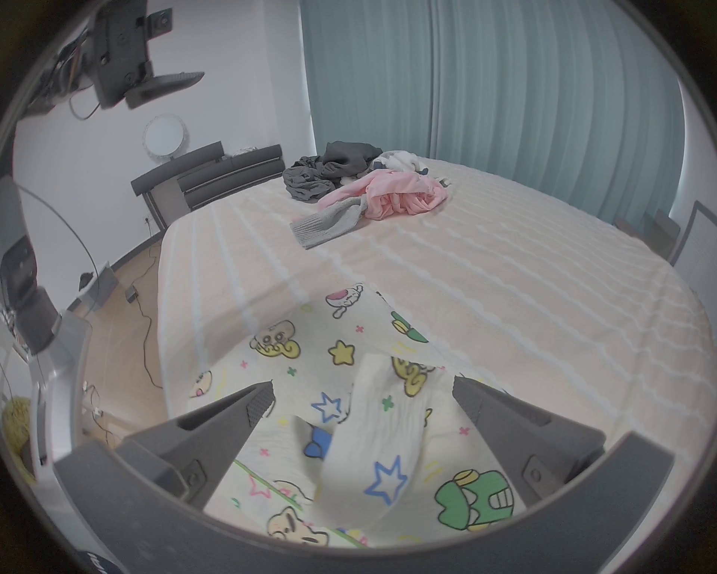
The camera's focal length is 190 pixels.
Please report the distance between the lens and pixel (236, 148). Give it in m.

1.684

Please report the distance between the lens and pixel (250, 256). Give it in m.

0.347

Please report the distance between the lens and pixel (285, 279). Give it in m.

0.290

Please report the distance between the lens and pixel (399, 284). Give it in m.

0.267

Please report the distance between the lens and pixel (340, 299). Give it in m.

0.198

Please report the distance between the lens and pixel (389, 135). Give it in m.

1.409

